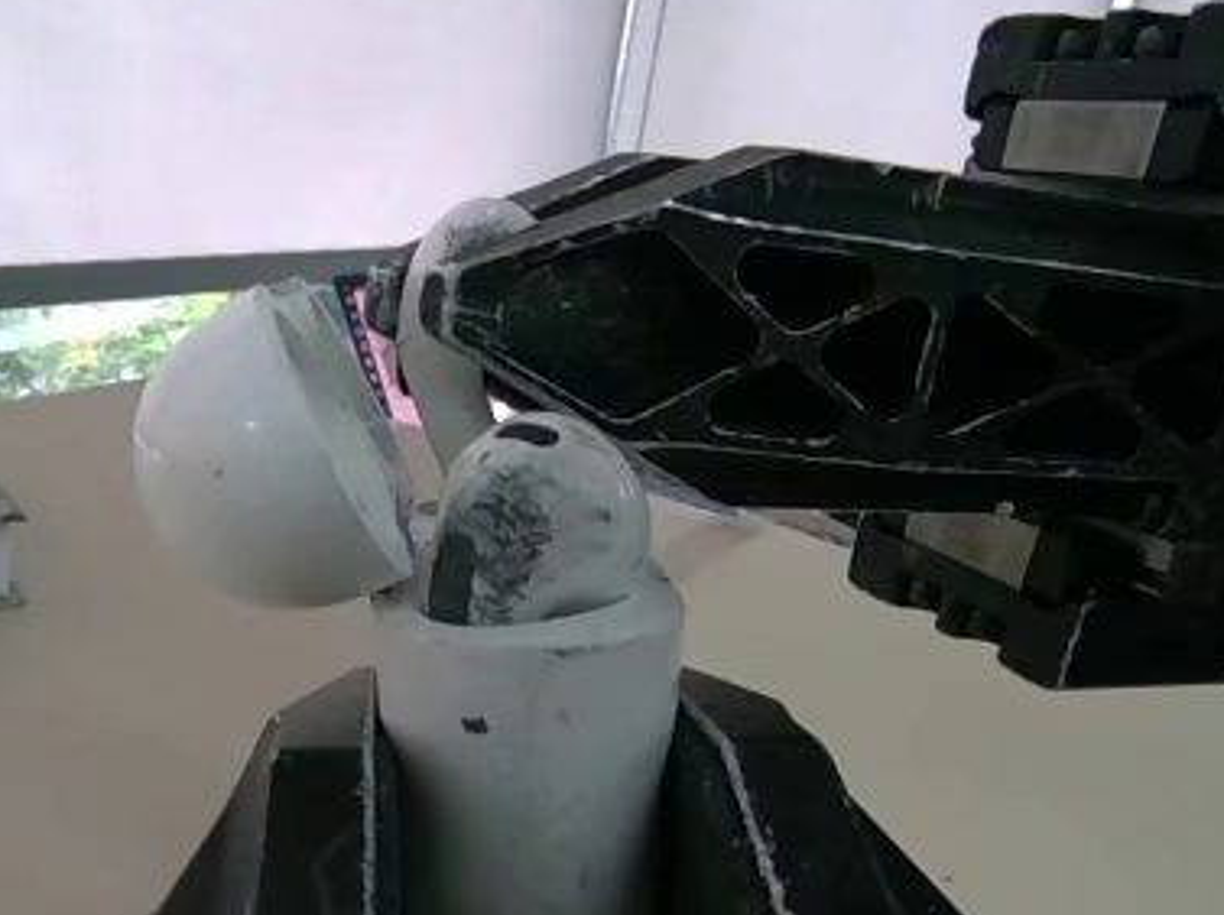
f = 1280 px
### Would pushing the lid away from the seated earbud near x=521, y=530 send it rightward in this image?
no

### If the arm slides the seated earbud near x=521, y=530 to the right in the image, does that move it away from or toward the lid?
away from

